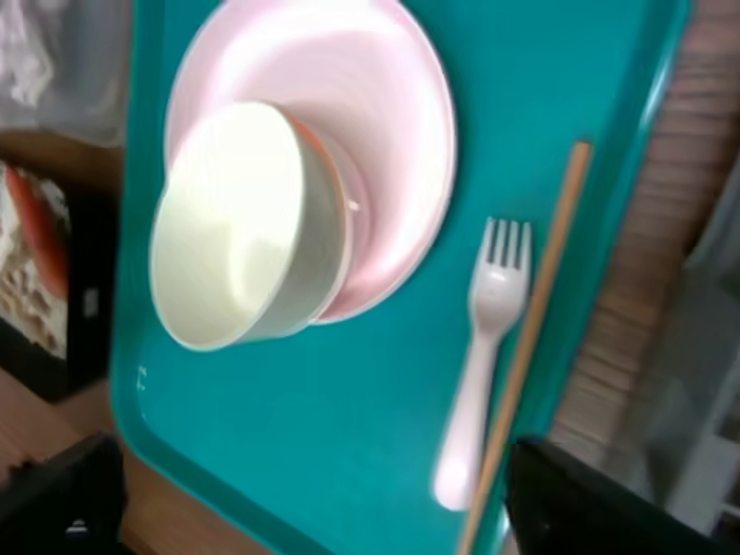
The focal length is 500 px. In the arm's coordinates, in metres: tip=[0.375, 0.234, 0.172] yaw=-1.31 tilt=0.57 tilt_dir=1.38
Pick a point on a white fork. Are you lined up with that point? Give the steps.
White fork: pixel (498, 290)
Going straight down, the gripper lands at: (494, 293)
Offset right in the picture ≈ 0.001 m
Offset up in the picture ≈ 0.001 m
Picture right, in the arm's axes = (cos(yaw), sin(yaw)) = (cos(-1.31), sin(-1.31)) = (0.258, -0.966)
Picture up, in the arm's axes = (-sin(yaw), cos(yaw)) = (0.966, 0.258)
Move = offset right × picture right + offset up × picture up = 0.001 × (0.258, -0.966) + 0.001 × (0.966, 0.258) = (0.001, -0.001) m
New position = tip + move = (0.375, 0.234) + (0.001, -0.001) = (0.376, 0.233) m
Distance to move = √(0.001² + (-0.001)²) = 0.001 m
Lined up (within 0.02 m)? 0.001 < 0.02, so yes
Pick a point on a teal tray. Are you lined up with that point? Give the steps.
Teal tray: pixel (290, 424)
Going straight down, the gripper lands at: (494, 293)
Offset right in the picture ≈ -0.122 m
Offset up in the picture ≈ -0.105 m
Picture right, in the arm's axes = (cos(yaw), sin(yaw)) = (cos(-1.31), sin(-1.31)) = (0.258, -0.966)
Picture up, in the arm's axes = (-sin(yaw), cos(yaw)) = (0.966, 0.258)
Move = offset right × picture right + offset up × picture up = -0.122 × (0.258, -0.966) + (-0.105) × (0.966, 0.258) = (-0.133, 0.091) m
New position = tip + move = (0.375, 0.234) + (-0.133, 0.091) = (0.242, 0.325) m
Distance to move = √((-0.133)² + 0.091²) = 0.161 m
Lined up (within 0.02 m)? 0.161 ≥ 0.02, so no
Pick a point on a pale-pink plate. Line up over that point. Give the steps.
Pale-pink plate: pixel (330, 59)
Going straight down, the gripper lands at: (494, 293)
Offset right in the picture ≈ -0.094 m
Offset up in the picture ≈ 0.115 m
Picture right, in the arm's axes = (cos(yaw), sin(yaw)) = (cos(-1.31), sin(-1.31)) = (0.258, -0.966)
Picture up, in the arm's axes = (-sin(yaw), cos(yaw)) = (0.966, 0.258)
Move = offset right × picture right + offset up × picture up = -0.094 × (0.258, -0.966) + 0.115 × (0.966, 0.258) = (0.087, 0.120) m
New position = tip + move = (0.375, 0.234) + (0.087, 0.120) = (0.462, 0.354) m
Distance to move = √(0.087² + 0.120²) = 0.148 m
Lined up before moving (within 0.02 m)? 0.148 ≥ 0.02, so no
